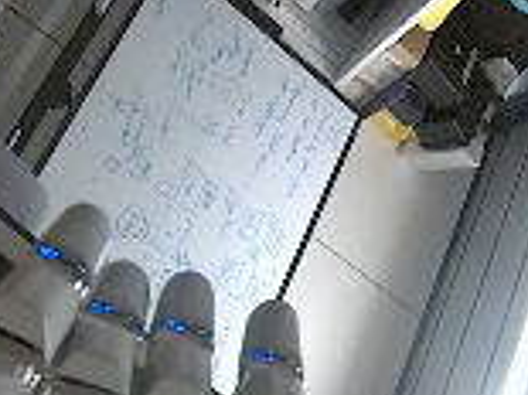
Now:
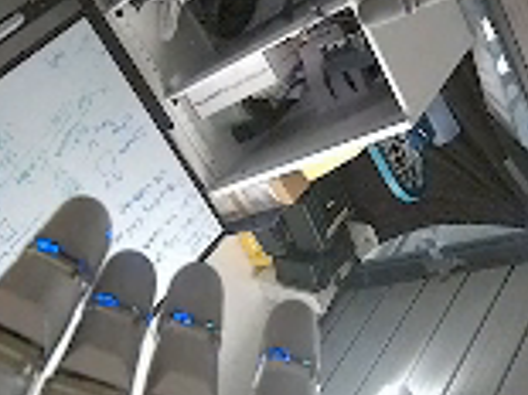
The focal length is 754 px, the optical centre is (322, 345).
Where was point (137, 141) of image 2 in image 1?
[253, 57]
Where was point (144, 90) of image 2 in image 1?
[246, 4]
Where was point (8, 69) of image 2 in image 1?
[122, 34]
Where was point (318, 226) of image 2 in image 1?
[450, 77]
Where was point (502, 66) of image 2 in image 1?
out of view
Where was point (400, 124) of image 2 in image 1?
out of view
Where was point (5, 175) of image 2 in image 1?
[147, 135]
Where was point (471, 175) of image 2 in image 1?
out of view
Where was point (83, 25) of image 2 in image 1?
out of view
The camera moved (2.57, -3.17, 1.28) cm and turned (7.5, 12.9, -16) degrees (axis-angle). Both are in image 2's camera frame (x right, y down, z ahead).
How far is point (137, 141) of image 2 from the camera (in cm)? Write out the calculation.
Same point in image 1: (253, 57)
Lens distortion: small, but non-square pixels can throw off triangulation
Estimated depth ≈ 200.7 cm
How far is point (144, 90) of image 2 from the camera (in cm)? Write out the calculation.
Same point in image 1: (246, 4)
Lens distortion: small, but non-square pixels can throw off triangulation
Estimated depth ≈ 201.4 cm
